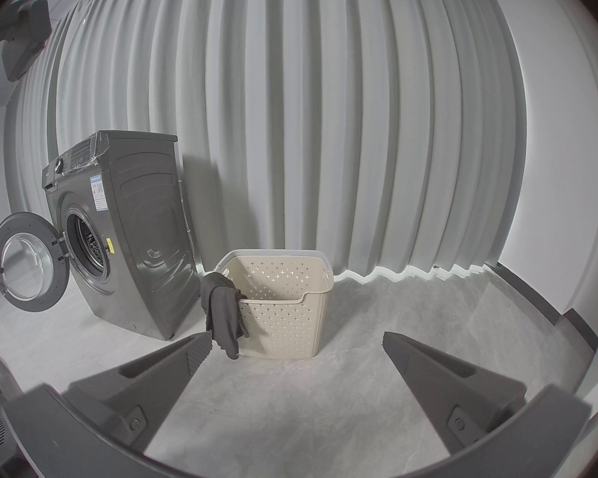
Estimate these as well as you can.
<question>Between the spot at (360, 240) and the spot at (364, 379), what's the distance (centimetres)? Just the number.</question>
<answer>72.5</answer>
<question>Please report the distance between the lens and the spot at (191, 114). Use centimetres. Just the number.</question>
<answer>76.8</answer>
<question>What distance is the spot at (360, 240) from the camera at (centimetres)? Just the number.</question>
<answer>105.5</answer>
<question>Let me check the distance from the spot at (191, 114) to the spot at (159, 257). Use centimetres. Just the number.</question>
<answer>74.7</answer>
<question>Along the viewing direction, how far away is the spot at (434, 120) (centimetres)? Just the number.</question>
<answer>75.3</answer>
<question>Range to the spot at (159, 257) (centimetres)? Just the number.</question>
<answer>62.8</answer>
